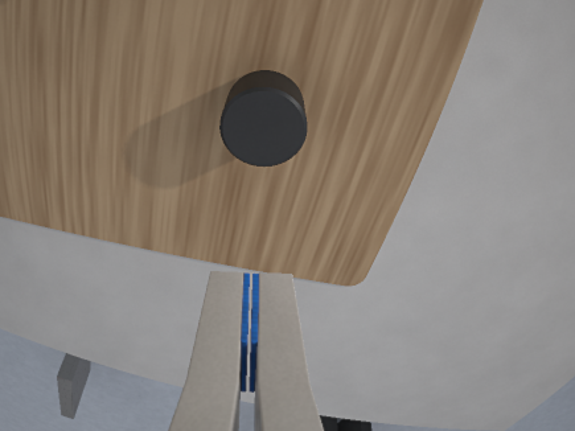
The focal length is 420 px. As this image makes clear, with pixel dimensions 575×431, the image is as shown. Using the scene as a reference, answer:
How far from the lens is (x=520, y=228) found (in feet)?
0.822

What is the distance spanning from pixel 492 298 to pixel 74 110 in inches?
12.10

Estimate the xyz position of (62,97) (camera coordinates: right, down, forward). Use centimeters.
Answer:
(-11.7, -6.3, 19.2)

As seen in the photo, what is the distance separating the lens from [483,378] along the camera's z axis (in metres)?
0.358

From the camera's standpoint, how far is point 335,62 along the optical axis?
18.8cm

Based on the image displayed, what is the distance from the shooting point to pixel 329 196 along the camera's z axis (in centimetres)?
23.2

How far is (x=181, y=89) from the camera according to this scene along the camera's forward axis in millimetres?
194

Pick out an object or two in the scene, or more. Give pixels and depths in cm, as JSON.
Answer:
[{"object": "cylinder", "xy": [263, 119], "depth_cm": 17.4}]

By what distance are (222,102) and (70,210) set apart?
12.1cm

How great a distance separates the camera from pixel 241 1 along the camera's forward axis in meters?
0.170

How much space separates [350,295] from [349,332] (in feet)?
0.135

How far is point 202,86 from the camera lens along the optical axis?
194 mm

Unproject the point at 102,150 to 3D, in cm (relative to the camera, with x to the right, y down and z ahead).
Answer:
(-10.1, -3.6, 21.2)

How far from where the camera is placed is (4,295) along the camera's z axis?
286 millimetres
